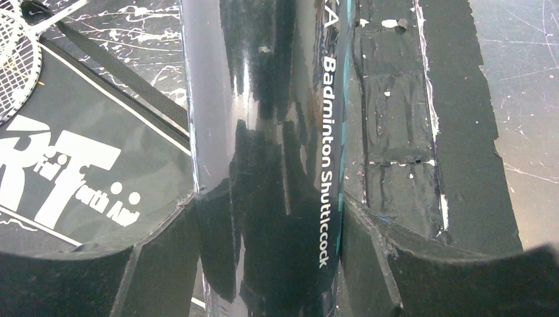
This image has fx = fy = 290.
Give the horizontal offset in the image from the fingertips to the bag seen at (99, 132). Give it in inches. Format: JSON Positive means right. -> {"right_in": -7.9}
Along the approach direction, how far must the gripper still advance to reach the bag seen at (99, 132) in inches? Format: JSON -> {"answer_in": 6.0}
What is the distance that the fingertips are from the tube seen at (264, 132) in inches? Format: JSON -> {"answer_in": 2.4}
